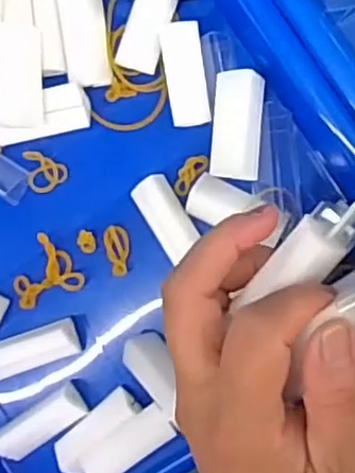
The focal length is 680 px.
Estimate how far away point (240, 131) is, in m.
0.288
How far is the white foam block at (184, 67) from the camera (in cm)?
30.9
